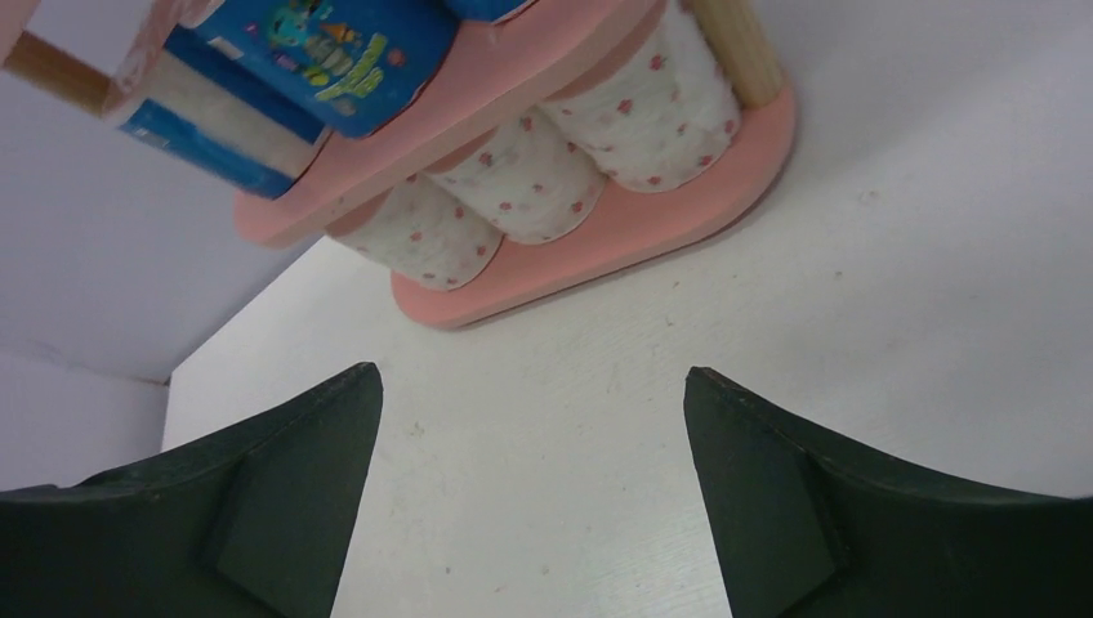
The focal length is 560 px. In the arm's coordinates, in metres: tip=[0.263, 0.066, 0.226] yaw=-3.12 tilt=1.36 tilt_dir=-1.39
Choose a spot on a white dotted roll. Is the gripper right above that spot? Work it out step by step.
White dotted roll: at (411, 231)
Spot straight below the gripper: (773, 475)
Error right in the image: about -0.209 m
Error up in the image: about 0.187 m
Image right, in the arm's axes = (cos(yaw), sin(yaw)) = (cos(-3.12), sin(-3.12)) = (-1.000, -0.022)
Image up, in the arm's axes = (-sin(yaw), cos(yaw)) = (0.022, -1.000)
Move = error right * image right + error up * image up = -0.209 * (-1.000, -0.022) + 0.187 * (0.022, -1.000) = (0.213, -0.182) m
Target = tip + move = (0.263, 0.066) + (0.213, -0.182) = (0.476, -0.116) m
Length of the move = sqrt(0.213^2 + (-0.182)^2) = 0.280 m
Lined up (within 0.02 m)? 0.280 >= 0.02, so no
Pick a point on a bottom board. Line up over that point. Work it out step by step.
Bottom board: at (639, 225)
Spot straight below the gripper: (773, 475)
Error right in the image: about -0.056 m
Error up in the image: about 0.175 m
Image right, in the arm's axes = (cos(yaw), sin(yaw)) = (cos(-3.12), sin(-3.12)) = (-1.000, -0.022)
Image up, in the arm's axes = (-sin(yaw), cos(yaw)) = (0.022, -1.000)
Move = error right * image right + error up * image up = -0.056 * (-1.000, -0.022) + 0.175 * (0.022, -1.000) = (0.060, -0.174) m
Target = tip + move = (0.263, 0.066) + (0.060, -0.174) = (0.323, -0.108) m
Length of the move = sqrt(0.060^2 + (-0.174)^2) = 0.184 m
Lined up to begin with (within 0.02 m)? 0.184 >= 0.02, so no
